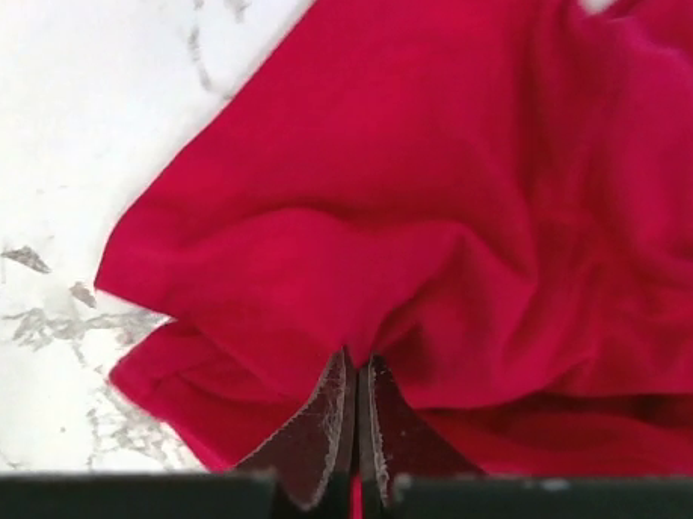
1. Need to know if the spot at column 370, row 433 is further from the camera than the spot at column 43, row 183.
no
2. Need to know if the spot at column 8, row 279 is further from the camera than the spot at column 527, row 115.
yes
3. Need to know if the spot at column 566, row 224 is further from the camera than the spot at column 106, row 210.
no
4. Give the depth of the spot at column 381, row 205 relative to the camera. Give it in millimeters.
162
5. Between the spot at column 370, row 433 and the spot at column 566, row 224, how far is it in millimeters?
90
